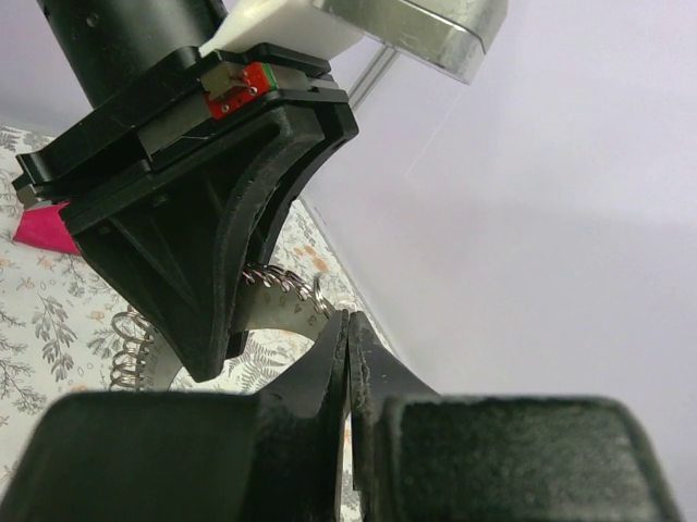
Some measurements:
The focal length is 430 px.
> Okay, pixel column 170, row 188 versus pixel column 388, row 140: which one's closer to the camera?
pixel column 170, row 188
> Find the distance between pixel column 520, row 348 and pixel column 499, row 278. Answer in cm. Digits only.
12.4
> Tell me which of pixel column 499, row 278 and pixel column 447, row 495 is more distant from the lens.
pixel column 499, row 278
> Depth comparison between pixel column 107, row 178 and pixel column 72, row 255: which is farther?
pixel column 72, row 255
> Tell me the distance from the viewpoint to pixel column 520, row 348. Answer in cm. Digits only.
72.6
